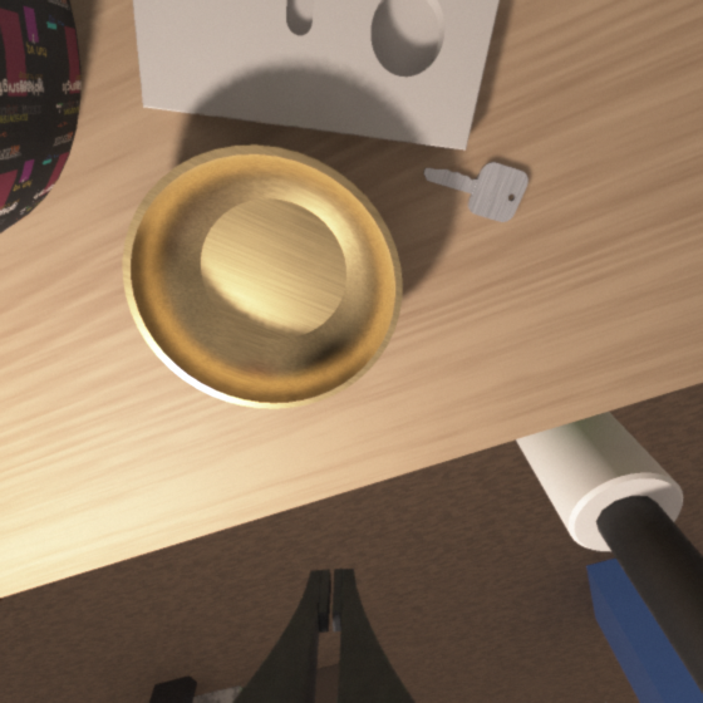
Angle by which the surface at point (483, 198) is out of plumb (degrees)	90
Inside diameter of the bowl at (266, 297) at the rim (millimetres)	131
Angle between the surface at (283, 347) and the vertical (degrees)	59
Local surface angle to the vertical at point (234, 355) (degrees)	47
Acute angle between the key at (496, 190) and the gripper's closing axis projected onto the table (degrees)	19
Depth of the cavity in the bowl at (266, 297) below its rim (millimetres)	36
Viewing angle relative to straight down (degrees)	29
